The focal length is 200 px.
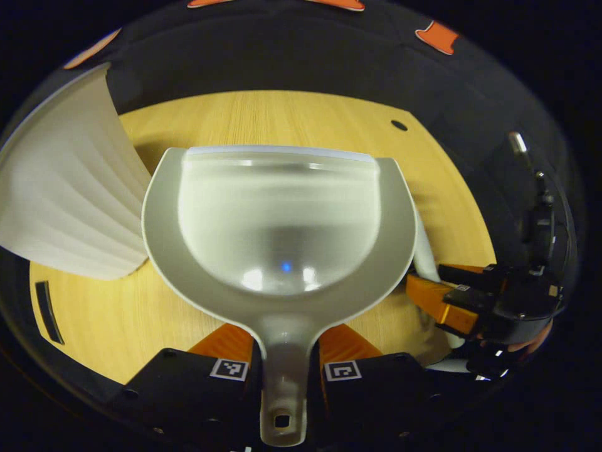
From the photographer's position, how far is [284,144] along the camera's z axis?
30.7cm

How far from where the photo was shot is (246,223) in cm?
14.9

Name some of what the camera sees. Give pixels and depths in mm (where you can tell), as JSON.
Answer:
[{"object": "empty pale dustpan", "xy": [281, 220], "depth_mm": 154}, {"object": "wooden table", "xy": [132, 314], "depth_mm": 155}, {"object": "broom", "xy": [425, 248]}, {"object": "white ribbed garbage bin", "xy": [63, 189]}]

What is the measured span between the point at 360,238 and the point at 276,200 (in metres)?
0.076

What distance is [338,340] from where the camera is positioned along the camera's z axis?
9.0 cm

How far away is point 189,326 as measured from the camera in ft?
0.550

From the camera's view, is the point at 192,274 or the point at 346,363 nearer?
the point at 346,363

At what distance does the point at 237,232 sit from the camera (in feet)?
0.479

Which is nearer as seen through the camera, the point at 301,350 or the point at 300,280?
the point at 301,350

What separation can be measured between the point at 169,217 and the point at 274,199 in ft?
0.278

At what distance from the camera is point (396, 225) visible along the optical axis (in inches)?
5.75

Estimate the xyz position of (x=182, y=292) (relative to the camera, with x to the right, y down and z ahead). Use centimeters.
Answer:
(-6.6, 4.3, 9.3)

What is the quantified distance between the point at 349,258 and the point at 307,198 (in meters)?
0.063

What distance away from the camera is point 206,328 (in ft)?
0.558

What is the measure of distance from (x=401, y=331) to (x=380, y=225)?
0.561 ft

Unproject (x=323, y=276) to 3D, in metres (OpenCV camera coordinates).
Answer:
(0.018, 0.043, 0.145)

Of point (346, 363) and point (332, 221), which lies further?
point (332, 221)

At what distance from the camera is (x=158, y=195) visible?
0.391ft
